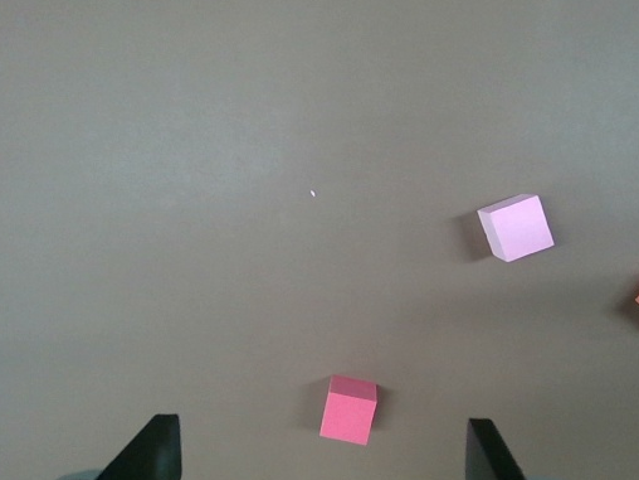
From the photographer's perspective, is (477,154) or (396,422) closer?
(477,154)

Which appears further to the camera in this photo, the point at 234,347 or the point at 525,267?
the point at 234,347

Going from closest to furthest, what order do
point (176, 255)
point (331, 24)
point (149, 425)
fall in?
point (149, 425), point (331, 24), point (176, 255)

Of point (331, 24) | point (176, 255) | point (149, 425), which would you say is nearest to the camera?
point (149, 425)

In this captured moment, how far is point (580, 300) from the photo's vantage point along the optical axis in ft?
2.01

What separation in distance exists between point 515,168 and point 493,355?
24.7 centimetres

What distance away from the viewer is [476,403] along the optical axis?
0.64 m

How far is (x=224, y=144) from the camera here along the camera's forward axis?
626mm

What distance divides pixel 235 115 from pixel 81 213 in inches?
9.38

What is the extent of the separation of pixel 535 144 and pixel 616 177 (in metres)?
0.11

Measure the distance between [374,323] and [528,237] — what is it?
8.75 inches

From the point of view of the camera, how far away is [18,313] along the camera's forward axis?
67.2cm

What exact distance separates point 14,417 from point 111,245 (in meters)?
0.28

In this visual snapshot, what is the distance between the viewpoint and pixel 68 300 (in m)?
0.67

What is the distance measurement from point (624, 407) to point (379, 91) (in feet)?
1.75

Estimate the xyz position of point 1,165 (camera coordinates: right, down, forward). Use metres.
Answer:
(-0.404, -0.094, 0.651)

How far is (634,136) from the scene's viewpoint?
585mm

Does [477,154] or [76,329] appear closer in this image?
[477,154]

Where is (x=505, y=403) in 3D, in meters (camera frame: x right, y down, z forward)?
(0.252, 0.222, 0.635)

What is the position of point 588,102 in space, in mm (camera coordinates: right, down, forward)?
(333, -170, 585)

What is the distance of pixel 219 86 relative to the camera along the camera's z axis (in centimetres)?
61.8

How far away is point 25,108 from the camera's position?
0.64m

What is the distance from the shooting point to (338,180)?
62.0 cm
